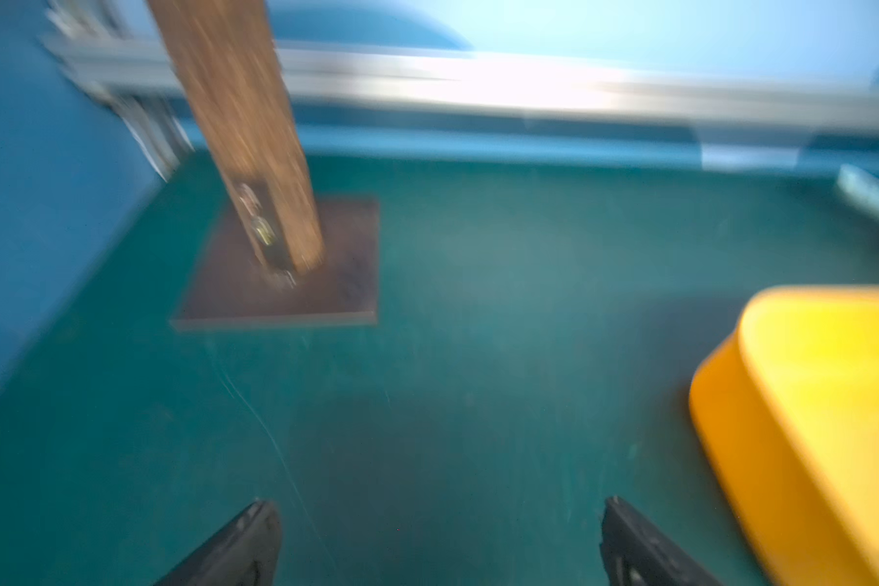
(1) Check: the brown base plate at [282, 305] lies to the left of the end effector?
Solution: Yes.
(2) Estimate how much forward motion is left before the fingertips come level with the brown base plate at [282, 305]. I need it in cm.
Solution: 14.8 cm.
